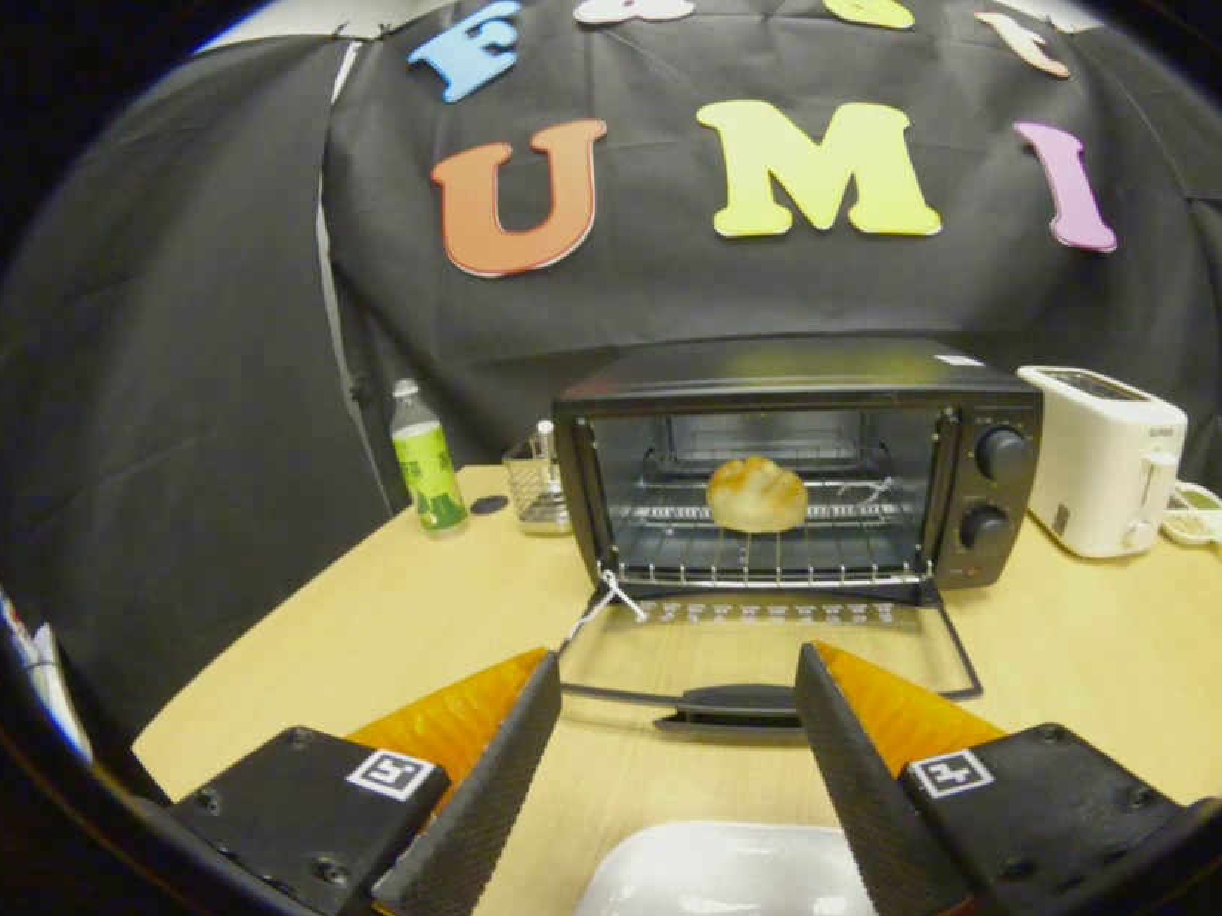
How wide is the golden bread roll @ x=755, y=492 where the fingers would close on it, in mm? 73 millimetres
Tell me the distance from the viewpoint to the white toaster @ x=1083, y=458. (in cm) 31.7 centimetres
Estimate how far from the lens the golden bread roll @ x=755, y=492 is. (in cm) 33.6 centimetres
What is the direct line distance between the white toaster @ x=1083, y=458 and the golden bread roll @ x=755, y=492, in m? 0.309 metres
